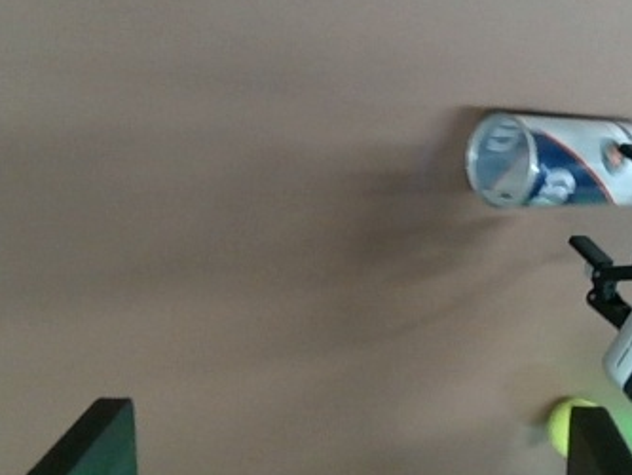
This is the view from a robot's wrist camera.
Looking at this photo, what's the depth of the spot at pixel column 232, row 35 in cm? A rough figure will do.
Approx. 46 centimetres

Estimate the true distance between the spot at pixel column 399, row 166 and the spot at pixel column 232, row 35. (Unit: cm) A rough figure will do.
Approx. 18 centimetres

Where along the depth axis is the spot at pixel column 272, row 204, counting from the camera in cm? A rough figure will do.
Approx. 54 centimetres

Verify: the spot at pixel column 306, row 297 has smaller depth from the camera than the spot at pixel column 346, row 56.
No

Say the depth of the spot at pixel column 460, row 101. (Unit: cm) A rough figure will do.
Approx. 57 centimetres

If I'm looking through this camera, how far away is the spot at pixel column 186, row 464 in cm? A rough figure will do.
Approx. 63 centimetres

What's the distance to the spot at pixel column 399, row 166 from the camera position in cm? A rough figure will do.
Approx. 57 centimetres

